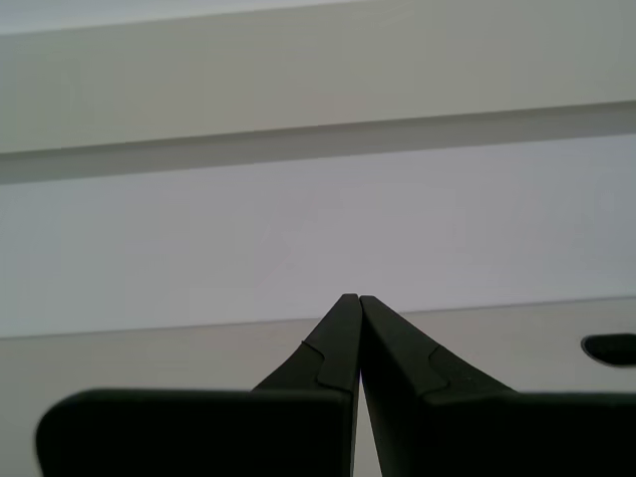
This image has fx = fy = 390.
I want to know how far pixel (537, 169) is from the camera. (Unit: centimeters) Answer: roughly 46.2 cm
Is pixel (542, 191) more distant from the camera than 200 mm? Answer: yes
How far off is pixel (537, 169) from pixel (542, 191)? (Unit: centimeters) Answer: roughly 3.1 cm
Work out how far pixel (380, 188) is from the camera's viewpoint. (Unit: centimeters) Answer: roughly 47.8 cm
